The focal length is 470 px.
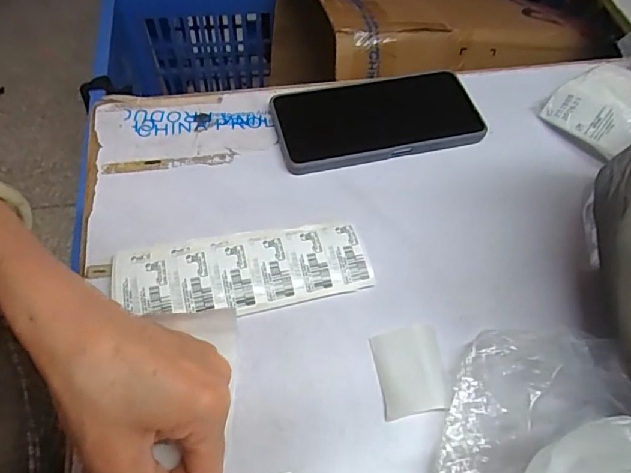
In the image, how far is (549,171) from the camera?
373 millimetres

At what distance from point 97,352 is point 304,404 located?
0.13 metres

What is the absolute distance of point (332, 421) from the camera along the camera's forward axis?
273mm

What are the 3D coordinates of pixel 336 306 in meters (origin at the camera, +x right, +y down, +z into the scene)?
(0.014, 0.046, 0.308)

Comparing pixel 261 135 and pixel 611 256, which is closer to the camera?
pixel 611 256

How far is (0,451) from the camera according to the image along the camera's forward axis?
30.5cm

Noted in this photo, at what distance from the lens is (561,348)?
0.26 m

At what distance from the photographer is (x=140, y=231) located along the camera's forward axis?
0.34 metres

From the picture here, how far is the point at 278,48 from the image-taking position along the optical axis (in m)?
1.03

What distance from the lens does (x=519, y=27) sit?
2.233ft

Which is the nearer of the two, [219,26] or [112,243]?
[112,243]

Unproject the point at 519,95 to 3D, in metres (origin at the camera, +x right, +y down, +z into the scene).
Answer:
(0.181, -0.125, 0.418)

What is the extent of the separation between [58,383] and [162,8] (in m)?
0.94

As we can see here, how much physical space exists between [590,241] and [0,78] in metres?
1.61

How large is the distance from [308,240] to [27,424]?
0.753ft

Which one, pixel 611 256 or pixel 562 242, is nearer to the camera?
pixel 611 256

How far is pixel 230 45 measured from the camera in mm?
1043

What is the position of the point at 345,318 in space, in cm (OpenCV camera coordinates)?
(1.9, 5.3, 30.5)

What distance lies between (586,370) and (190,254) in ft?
0.80

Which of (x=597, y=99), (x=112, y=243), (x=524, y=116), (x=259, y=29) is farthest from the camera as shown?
(x=259, y=29)

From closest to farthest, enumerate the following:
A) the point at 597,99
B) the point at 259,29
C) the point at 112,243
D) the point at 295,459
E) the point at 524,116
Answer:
the point at 295,459 < the point at 112,243 < the point at 597,99 < the point at 524,116 < the point at 259,29

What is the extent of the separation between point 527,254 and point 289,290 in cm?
17.3

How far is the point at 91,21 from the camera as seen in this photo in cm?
169.7
